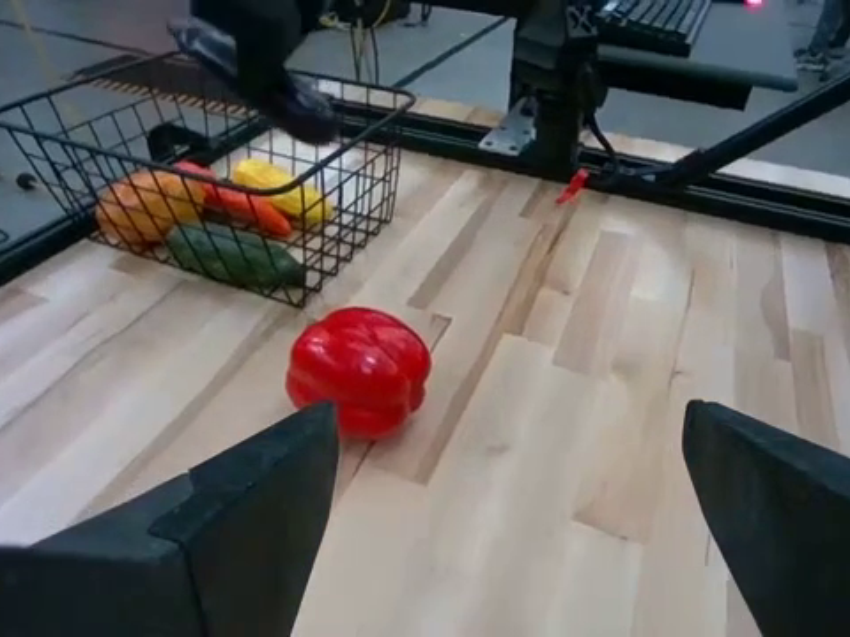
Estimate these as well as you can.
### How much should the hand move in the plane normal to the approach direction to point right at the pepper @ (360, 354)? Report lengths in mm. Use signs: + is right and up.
(-71, -78)

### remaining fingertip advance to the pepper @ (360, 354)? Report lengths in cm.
22

